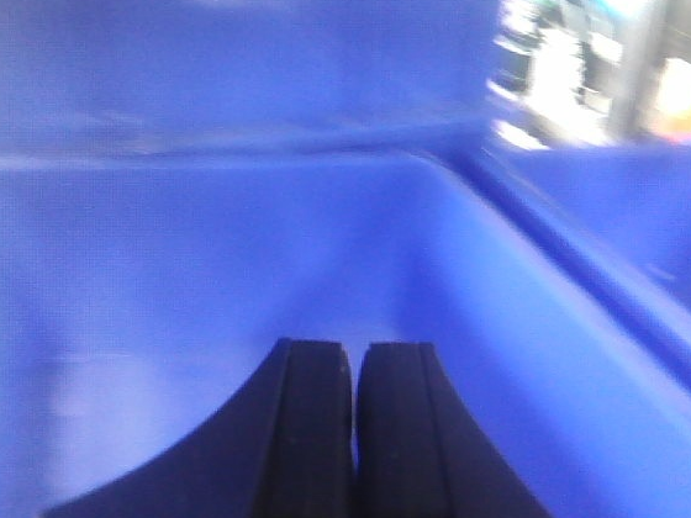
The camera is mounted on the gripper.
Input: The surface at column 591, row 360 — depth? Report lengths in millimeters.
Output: It's roughly 316 mm from the lens.
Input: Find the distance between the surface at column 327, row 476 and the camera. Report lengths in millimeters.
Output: Estimated at 80 mm.
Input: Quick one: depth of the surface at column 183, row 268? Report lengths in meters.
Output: That's 0.48 m.
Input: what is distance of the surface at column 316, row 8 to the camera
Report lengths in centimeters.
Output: 44 cm, roughly.
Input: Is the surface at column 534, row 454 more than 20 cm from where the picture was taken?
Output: Yes.
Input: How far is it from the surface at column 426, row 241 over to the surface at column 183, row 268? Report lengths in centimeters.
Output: My estimate is 19 cm.
